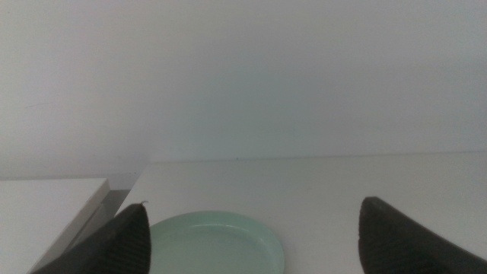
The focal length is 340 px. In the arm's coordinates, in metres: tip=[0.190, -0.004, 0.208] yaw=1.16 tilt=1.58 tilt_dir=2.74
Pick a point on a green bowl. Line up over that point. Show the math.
Green bowl: at (217, 243)
Going straight down, the gripper lands: below the image
Gap right in the image ~ -0.043 m
Gap up in the image ~ 0.245 m
Image right, in the arm's axes = (cos(yaw), sin(yaw)) = (cos(1.16), sin(1.16)) = (0.399, 0.917)
Image up, in the arm's axes = (-sin(yaw), cos(yaw)) = (-0.917, 0.399)
Move = gap right * image right + gap up * image up = -0.043 * (0.399, 0.917) + 0.245 * (-0.917, 0.399) = (-0.242, 0.058) m
New position = tip + move = (0.190, -0.004) + (-0.242, 0.058) = (-0.052, 0.054) m
Distance to move = sqrt((-0.242)**2 + 0.058**2) = 0.249 m
Lined up already (within 0.02 m)? 0.249 >= 0.02, so no
